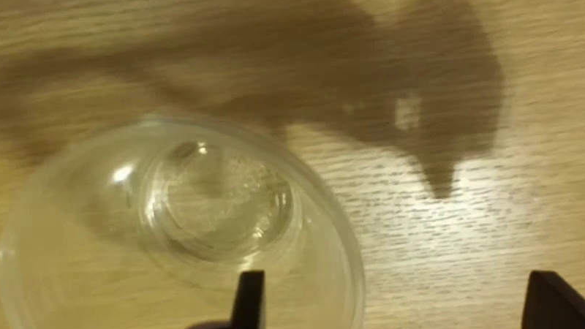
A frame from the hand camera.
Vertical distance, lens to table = 20.0 cm.
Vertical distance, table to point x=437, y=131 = 0.0 cm.
